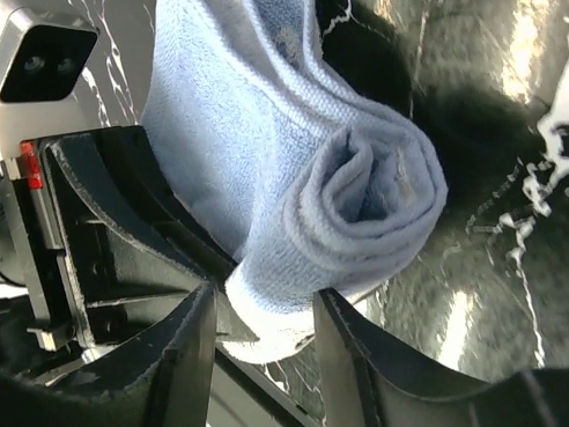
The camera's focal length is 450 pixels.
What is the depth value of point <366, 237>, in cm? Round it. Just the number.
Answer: 13
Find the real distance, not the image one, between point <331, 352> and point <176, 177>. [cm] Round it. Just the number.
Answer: 15
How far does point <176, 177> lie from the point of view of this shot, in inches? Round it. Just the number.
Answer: 9
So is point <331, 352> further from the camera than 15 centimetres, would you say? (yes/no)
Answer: No
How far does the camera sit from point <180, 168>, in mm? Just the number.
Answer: 224
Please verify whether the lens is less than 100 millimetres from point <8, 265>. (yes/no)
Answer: No
